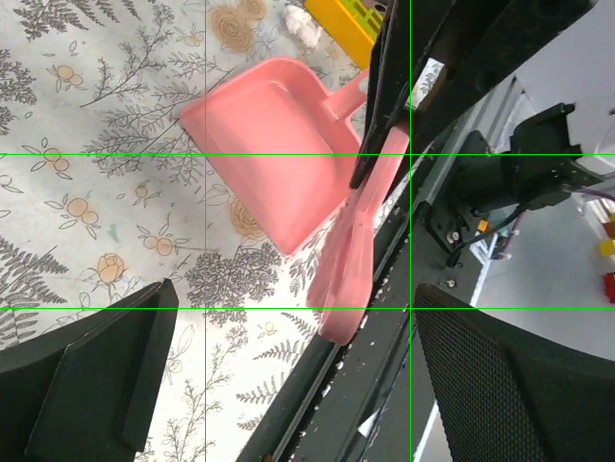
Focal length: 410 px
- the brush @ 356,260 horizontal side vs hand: Right.
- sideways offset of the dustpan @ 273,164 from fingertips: 0.8 in left.
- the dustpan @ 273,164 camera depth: 14.3 in.
